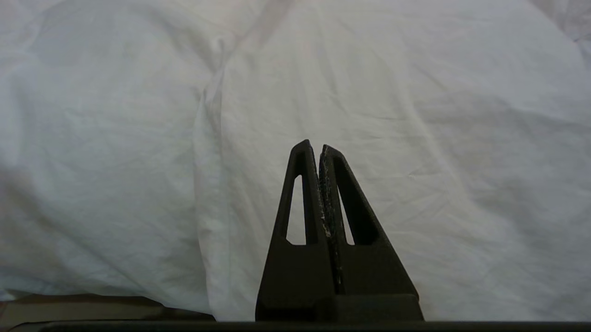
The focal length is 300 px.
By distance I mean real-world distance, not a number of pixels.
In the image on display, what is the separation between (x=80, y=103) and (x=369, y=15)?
0.276 meters

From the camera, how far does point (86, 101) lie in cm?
27.9

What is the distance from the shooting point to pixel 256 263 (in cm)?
21.4

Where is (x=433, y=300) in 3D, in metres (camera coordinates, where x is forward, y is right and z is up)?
(0.209, 0.096, -0.094)

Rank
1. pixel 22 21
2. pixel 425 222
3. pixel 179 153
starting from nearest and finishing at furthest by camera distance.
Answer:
pixel 425 222 → pixel 179 153 → pixel 22 21

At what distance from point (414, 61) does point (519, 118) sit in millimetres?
89

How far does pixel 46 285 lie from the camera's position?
329 mm

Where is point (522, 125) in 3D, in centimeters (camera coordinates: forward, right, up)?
(22.0, 17.0, 3.2)

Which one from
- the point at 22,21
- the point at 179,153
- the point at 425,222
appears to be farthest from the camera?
the point at 22,21

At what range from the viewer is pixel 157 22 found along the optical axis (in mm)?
319

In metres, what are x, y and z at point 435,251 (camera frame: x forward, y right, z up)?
(0.210, 0.098, -0.059)

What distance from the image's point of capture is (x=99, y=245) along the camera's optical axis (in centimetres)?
27.4

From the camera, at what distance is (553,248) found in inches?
8.51

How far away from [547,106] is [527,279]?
0.131m

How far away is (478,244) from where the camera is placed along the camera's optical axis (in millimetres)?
214

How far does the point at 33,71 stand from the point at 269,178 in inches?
11.40

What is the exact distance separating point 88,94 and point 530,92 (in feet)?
1.263

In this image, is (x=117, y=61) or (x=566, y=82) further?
(x=117, y=61)

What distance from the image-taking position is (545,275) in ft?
0.711

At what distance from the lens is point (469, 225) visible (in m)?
0.214

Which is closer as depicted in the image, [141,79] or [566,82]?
[566,82]

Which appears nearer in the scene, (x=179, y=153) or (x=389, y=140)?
(x=389, y=140)

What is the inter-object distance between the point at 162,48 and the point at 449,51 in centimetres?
27.2
